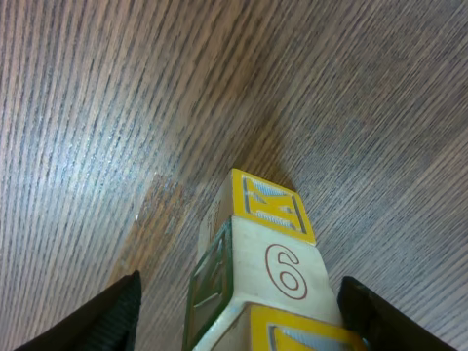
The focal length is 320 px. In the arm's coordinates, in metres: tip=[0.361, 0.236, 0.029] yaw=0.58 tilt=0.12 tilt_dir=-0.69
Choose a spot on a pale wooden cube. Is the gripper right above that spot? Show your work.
Pale wooden cube: at (267, 330)
Where the gripper would land: (236, 209)
Offset right in the image ≈ 0.004 m
Offset up in the image ≈ 0.021 m, ignoring height (the point only appears below the landing spot because of the viewpoint)
Image right, in the arm's axes = (cos(yaw), sin(yaw)) = (cos(0.58), sin(0.58)) = (0.836, 0.548)
Image up, in the arm's axes = (-sin(yaw), cos(yaw)) = (-0.548, 0.836)
Move = offset right · image right + offset up · image up = 0.004 · (0.836, 0.548) + 0.021 · (-0.548, 0.836) = (-0.008, 0.020) m
Target = tip + move = (0.361, 0.236) + (-0.008, 0.020) = (0.353, 0.256) m
Length of the move = √((-0.008)² + 0.020²) = 0.022 m
Lined up (within 0.02 m)? 0.022 ≥ 0.02, so no
